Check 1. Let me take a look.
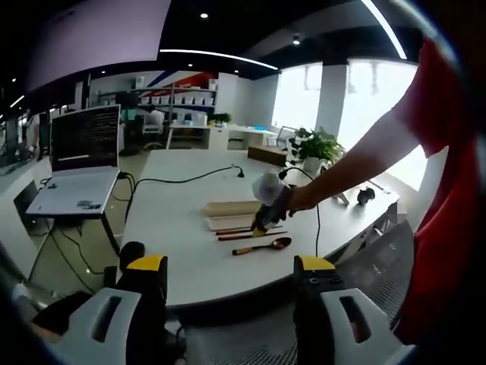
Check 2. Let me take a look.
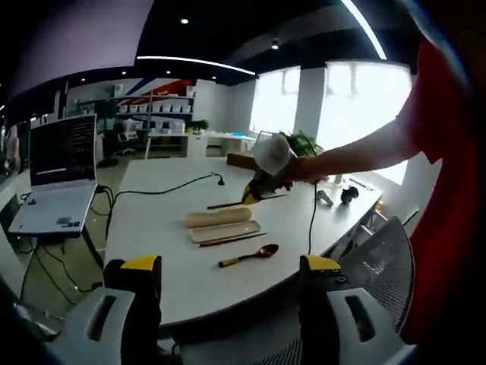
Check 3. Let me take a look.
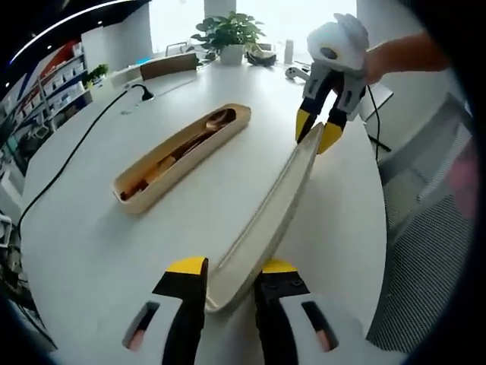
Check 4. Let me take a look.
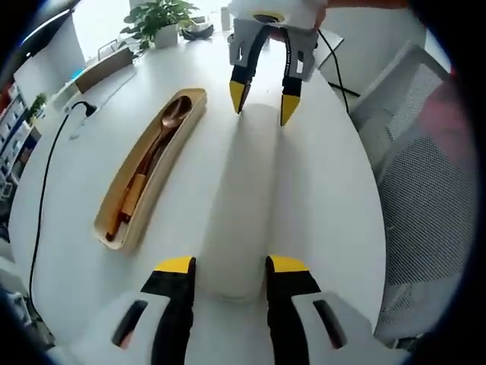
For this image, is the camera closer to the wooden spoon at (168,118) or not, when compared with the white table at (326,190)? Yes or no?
No
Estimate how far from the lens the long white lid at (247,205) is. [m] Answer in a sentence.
The camera sees the long white lid at (247,205) at a depth of 0.14 metres.
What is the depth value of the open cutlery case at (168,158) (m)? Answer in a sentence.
The estimated depth of the open cutlery case at (168,158) from the camera is 0.16 metres.
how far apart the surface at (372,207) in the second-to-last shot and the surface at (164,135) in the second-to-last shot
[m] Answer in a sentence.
A string stretched from the surface at (372,207) in the second-to-last shot to the surface at (164,135) in the second-to-last shot would measure 0.35 metres.
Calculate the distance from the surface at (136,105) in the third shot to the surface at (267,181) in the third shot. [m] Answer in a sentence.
Going straight from the surface at (136,105) in the third shot to the surface at (267,181) in the third shot covers 0.44 metres.
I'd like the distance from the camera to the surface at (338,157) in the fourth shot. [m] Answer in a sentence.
Looking through the camera, the surface at (338,157) in the fourth shot is about 0.18 metres away.
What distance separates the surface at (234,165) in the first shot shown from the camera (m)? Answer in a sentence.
The camera sees the surface at (234,165) in the first shot shown at a depth of 1.07 metres.
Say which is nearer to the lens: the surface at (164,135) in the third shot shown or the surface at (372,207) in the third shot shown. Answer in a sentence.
Between the surface at (164,135) in the third shot shown and the surface at (372,207) in the third shot shown, the one closer to the camera is the surface at (372,207) in the third shot shown.
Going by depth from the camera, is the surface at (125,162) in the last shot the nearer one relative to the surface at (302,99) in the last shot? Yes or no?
Yes
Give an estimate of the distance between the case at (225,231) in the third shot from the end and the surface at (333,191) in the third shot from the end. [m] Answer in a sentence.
The estimated distance from the surface at (333,191) in the third shot from the end to the case at (225,231) in the third shot from the end is 0.94 metres.
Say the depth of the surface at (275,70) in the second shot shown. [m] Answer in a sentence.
The distance between the lens and the surface at (275,70) in the second shot shown is 3.98 metres.
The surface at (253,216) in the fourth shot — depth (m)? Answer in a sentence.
The distance from the camera to the surface at (253,216) in the fourth shot is 0.14 metres.
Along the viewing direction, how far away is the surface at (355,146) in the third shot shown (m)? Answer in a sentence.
The picture puts the surface at (355,146) in the third shot shown at a depth of 0.25 metres.
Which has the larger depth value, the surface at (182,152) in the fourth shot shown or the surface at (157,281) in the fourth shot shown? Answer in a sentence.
Measured from the camera, the farther of the surface at (182,152) in the fourth shot shown and the surface at (157,281) in the fourth shot shown is the surface at (182,152) in the fourth shot shown.
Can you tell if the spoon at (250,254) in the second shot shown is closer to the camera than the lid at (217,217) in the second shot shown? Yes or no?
Yes
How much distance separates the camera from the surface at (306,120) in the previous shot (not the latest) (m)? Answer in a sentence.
The camera is separated from the surface at (306,120) in the previous shot (not the latest) by 0.20 metres.
